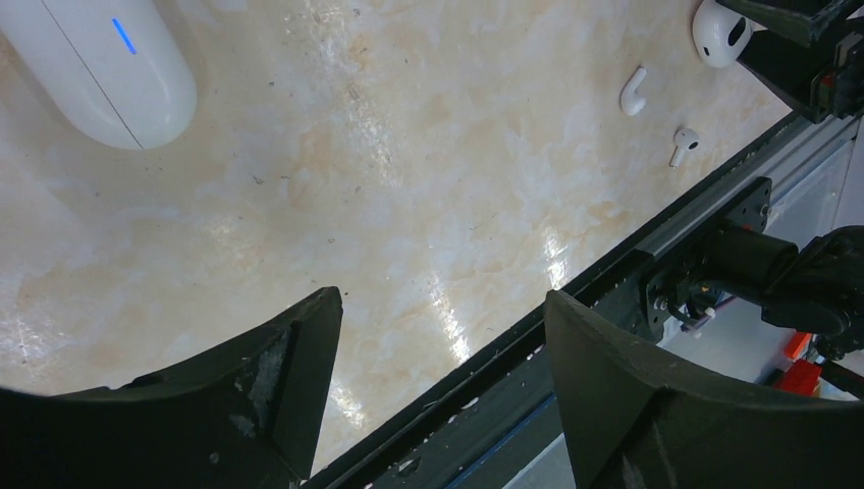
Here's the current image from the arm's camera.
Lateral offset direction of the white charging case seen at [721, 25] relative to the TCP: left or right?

Going by the photo, right.

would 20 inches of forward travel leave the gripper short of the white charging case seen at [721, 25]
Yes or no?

No

